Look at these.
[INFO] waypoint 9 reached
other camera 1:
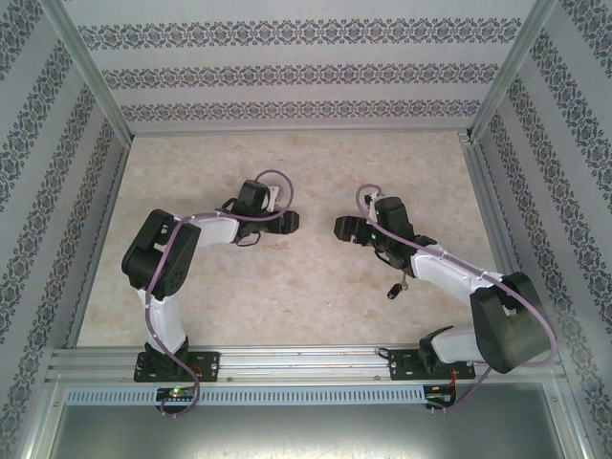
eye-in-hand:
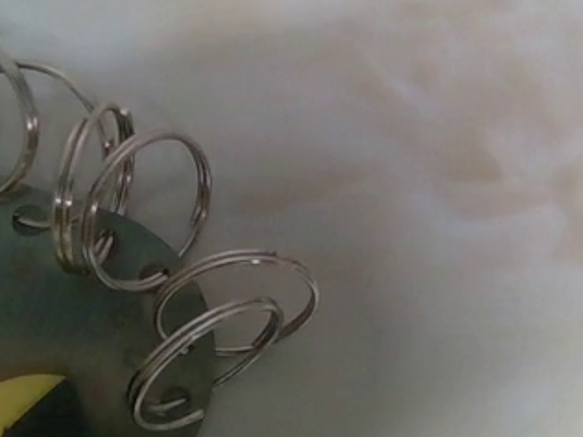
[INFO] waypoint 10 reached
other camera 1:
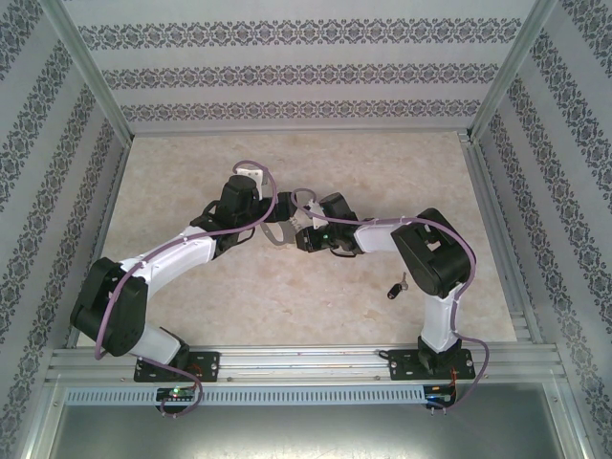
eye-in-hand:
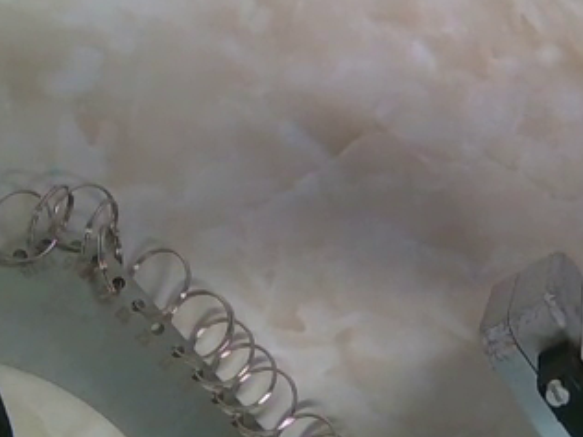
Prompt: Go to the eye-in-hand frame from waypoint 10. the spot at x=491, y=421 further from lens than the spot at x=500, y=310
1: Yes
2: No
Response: 1

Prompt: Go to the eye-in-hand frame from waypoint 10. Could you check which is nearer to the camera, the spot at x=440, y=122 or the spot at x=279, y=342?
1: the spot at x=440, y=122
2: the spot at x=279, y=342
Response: 2

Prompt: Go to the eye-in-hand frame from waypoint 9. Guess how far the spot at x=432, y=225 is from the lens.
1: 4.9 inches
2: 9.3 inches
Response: 1

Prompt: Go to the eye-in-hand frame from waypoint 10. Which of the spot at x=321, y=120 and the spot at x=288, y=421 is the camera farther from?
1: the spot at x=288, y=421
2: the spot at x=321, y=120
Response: 2

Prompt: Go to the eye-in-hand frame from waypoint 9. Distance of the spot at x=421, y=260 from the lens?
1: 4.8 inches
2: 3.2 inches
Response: 1

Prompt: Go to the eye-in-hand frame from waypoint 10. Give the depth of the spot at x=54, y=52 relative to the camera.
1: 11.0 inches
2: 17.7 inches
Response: 1

